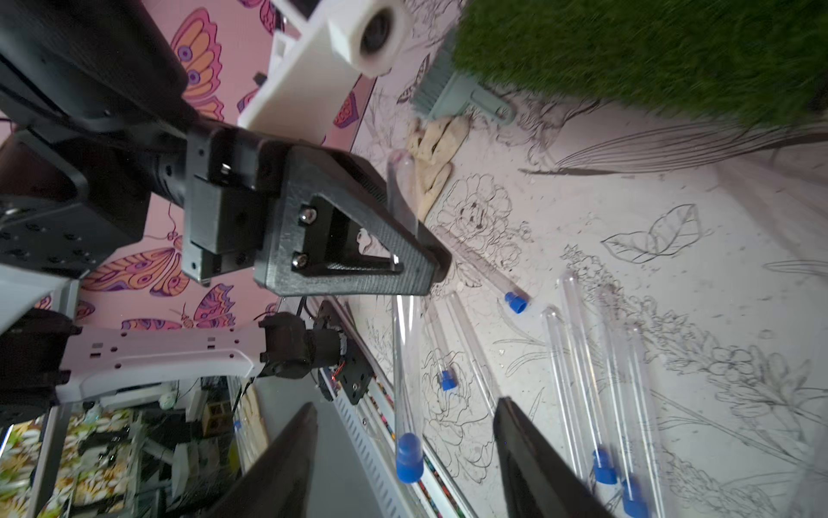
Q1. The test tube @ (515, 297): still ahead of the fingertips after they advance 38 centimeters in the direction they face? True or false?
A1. false

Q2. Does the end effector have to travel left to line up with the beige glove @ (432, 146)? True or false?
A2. false

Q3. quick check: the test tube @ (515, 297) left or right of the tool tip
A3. right

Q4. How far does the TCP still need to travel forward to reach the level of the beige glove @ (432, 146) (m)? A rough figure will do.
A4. 0.38 meters

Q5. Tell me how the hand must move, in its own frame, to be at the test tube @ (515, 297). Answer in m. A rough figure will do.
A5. right by 0.11 meters, down by 0.09 meters, forward by 0.19 meters

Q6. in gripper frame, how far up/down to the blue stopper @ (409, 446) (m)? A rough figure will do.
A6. down by 0.06 meters

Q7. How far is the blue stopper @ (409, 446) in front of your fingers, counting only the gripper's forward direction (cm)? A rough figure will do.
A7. 3 centimeters

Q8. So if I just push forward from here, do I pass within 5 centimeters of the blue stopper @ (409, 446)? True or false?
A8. false

